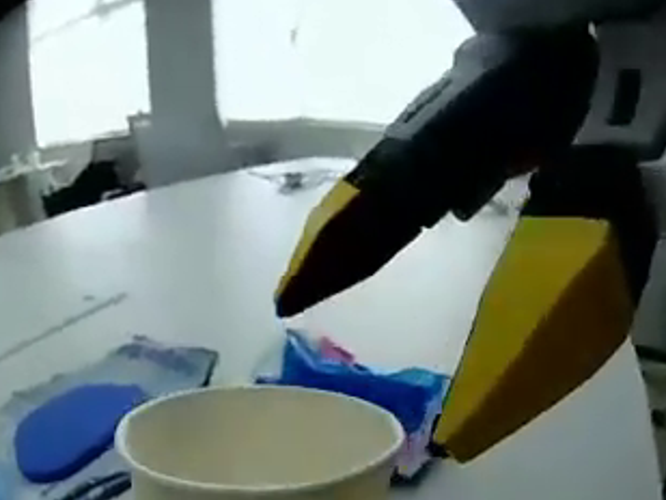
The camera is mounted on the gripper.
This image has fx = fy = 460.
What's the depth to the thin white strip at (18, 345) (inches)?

14.9 inches

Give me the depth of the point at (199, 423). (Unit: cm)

12.1 centimeters

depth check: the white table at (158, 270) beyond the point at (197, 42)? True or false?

False

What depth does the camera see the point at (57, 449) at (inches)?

9.1 inches

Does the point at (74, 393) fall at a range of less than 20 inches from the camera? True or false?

True

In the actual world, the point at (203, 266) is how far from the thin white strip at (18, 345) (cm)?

27.7 centimeters

